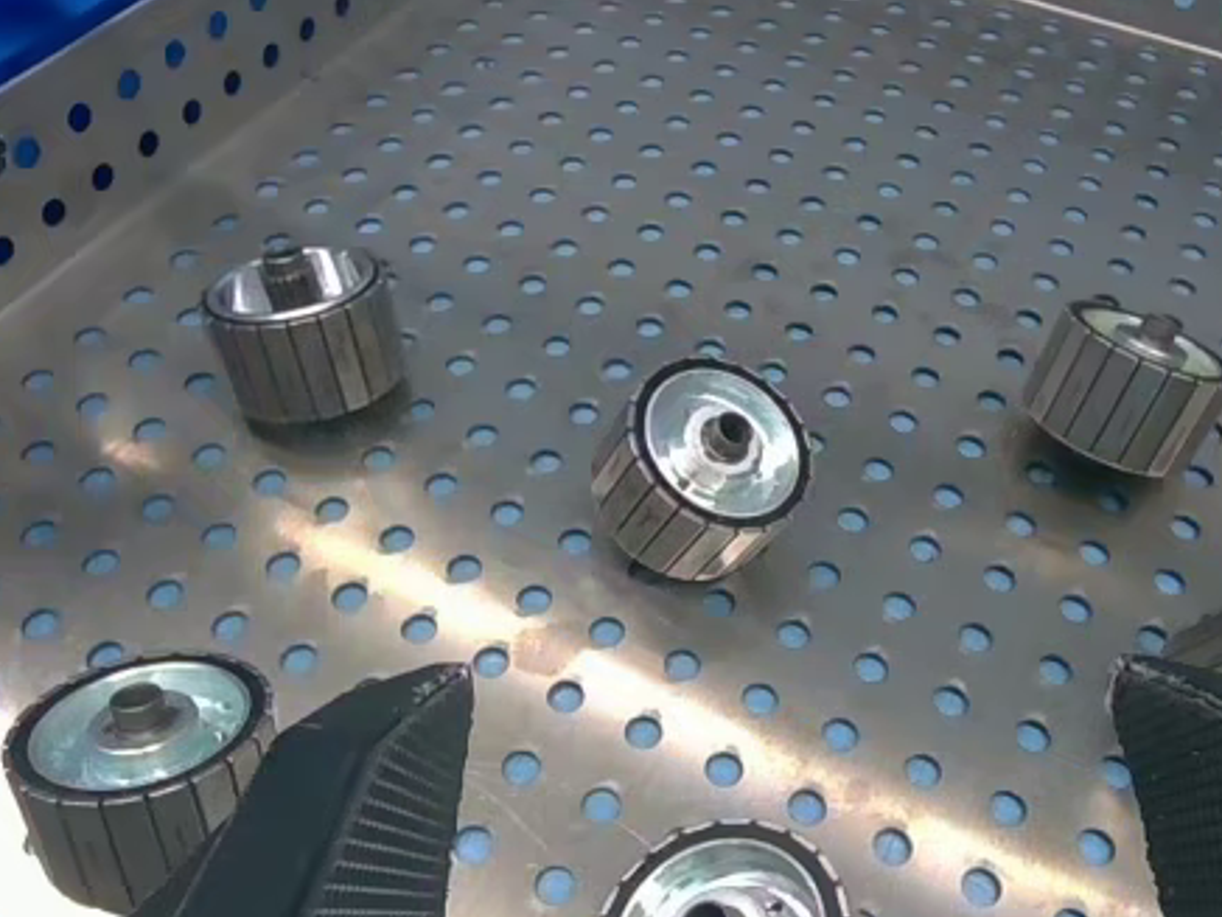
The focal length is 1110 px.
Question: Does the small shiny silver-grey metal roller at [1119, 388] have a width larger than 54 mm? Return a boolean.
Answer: False

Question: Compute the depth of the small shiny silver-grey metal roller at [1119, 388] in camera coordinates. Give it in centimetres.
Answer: ~23.7 cm.

